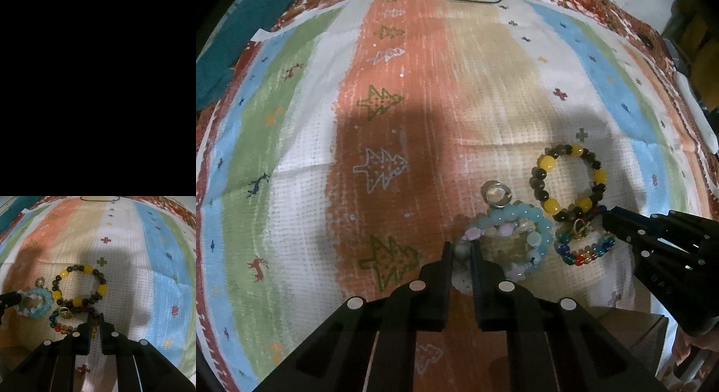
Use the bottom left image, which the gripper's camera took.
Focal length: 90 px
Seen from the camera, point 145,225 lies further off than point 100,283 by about 1.5 inches.
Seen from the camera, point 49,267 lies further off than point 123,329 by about 1.3 inches.
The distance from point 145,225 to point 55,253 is 9.2 inches.
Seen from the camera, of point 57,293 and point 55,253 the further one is point 55,253.
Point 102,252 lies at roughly 5.8 inches from the camera.
